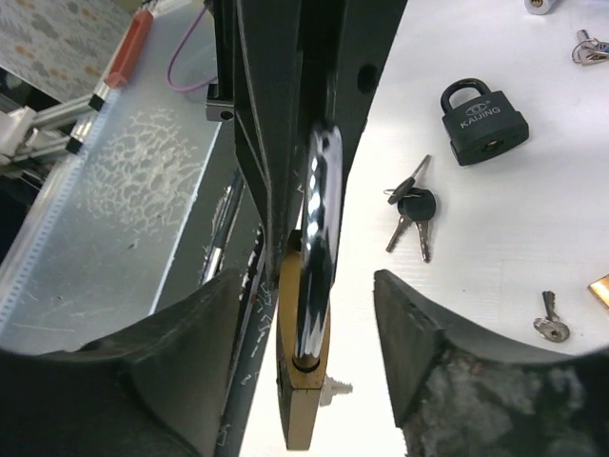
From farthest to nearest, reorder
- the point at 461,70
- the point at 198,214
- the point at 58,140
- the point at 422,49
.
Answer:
the point at 58,140 → the point at 198,214 → the point at 422,49 → the point at 461,70

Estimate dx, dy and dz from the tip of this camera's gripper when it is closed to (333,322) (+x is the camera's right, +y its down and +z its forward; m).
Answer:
(0.023, 0.059, 0.173)

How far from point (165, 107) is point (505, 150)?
21.11 inches

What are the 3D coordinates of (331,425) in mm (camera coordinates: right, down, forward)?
(18, 149, 287)

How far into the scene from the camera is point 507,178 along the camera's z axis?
0.300 metres

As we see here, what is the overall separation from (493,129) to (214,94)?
223mm

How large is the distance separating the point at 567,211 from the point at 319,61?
0.236 meters

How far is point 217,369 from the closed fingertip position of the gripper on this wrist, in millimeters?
51

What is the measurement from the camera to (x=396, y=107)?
0.387 meters

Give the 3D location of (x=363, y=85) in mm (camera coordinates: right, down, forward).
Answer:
(20, -51, 129)

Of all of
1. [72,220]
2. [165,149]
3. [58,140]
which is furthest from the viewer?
[58,140]

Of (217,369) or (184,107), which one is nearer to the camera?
(217,369)

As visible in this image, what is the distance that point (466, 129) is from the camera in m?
0.305

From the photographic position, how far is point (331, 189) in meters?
0.083

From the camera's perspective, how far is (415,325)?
0.300 ft

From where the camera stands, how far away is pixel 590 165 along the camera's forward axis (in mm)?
274

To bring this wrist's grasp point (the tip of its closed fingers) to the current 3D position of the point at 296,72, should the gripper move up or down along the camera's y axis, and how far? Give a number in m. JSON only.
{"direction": "up", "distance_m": 0.072}

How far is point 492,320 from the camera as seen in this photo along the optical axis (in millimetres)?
263

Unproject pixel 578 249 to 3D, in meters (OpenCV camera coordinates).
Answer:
(0.188, 0.012, 0.256)

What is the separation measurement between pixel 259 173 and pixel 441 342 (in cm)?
12.0

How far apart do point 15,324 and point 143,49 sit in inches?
22.93

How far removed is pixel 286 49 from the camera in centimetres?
11.9

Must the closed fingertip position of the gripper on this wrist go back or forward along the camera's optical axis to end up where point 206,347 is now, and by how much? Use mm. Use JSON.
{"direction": "back", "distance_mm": 48}

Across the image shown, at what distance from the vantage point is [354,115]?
132 millimetres

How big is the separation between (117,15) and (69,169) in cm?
192.9

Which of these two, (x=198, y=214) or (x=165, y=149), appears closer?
(x=198, y=214)

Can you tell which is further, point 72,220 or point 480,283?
point 72,220
